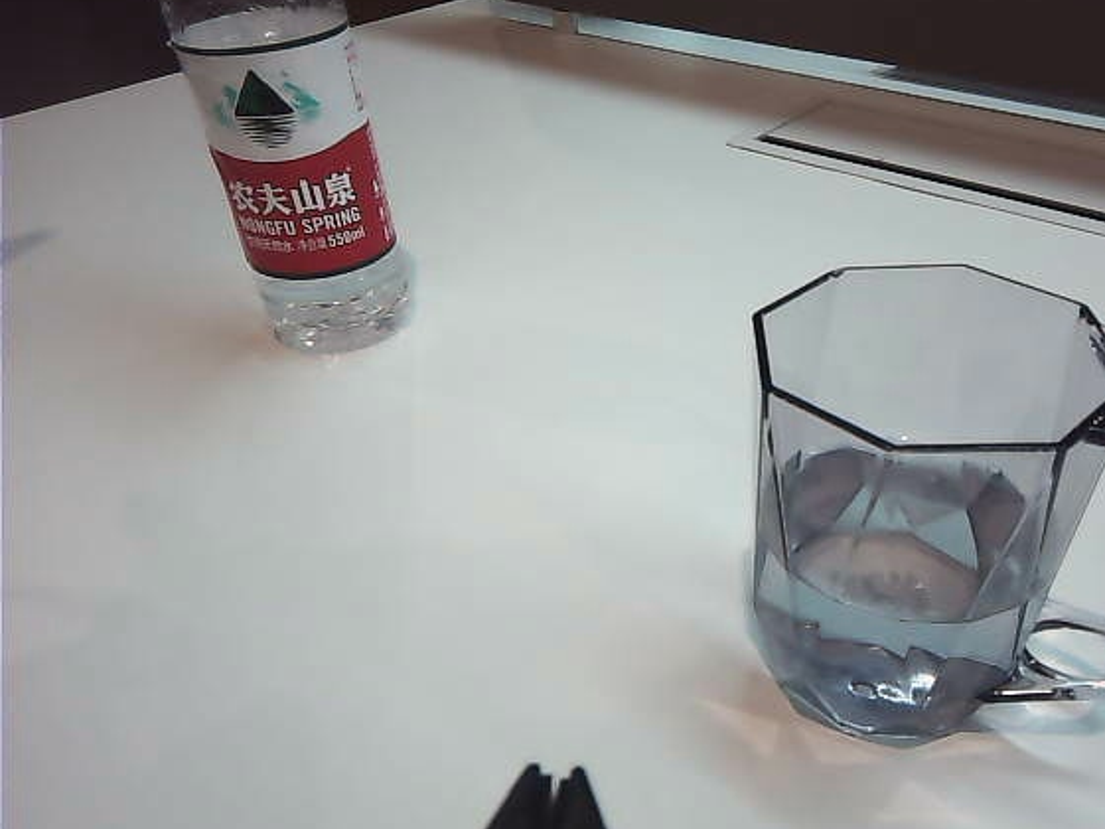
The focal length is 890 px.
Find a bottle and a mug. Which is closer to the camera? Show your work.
Bottle: pixel (296, 164), depth ≈ 35.2 cm
Mug: pixel (928, 500), depth ≈ 18.4 cm
Compare the depths: 18.4 < 35.2
Answer: mug
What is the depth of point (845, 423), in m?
0.18
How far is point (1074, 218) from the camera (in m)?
0.49
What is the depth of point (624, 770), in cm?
23.7
